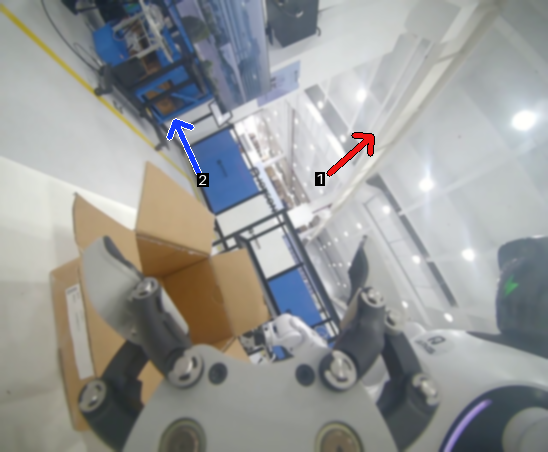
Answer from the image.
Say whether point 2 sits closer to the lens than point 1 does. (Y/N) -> Y
